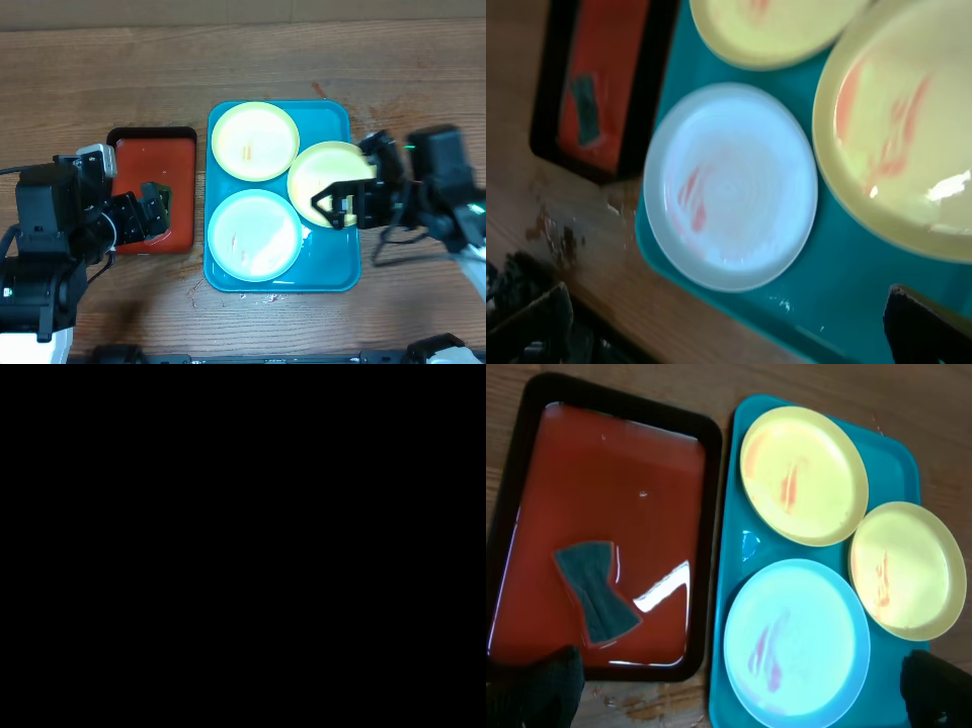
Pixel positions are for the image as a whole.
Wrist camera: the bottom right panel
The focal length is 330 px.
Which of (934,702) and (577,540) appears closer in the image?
(934,702)

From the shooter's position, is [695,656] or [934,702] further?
[695,656]

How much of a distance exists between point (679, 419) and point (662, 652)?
0.243 metres

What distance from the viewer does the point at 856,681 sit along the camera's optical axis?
1.252ft

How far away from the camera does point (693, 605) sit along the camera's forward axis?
34.7 centimetres

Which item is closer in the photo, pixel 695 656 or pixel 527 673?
pixel 527 673

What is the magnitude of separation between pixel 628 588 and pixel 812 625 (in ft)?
0.699

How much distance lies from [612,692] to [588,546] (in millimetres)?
138

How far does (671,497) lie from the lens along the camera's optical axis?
0.361 metres

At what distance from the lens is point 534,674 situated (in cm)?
7.5

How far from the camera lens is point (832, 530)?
0.417 metres

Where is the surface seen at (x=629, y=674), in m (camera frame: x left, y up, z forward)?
(0.094, -0.122, 0.314)

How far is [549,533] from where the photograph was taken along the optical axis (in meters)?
0.315

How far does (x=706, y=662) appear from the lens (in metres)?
0.342

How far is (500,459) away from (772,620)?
1.037ft

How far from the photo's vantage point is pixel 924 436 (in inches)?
21.09

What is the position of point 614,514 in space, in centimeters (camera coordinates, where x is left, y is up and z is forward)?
(11.5, 3.1, 33.8)

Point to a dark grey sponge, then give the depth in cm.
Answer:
[597, 588], 29.6 cm
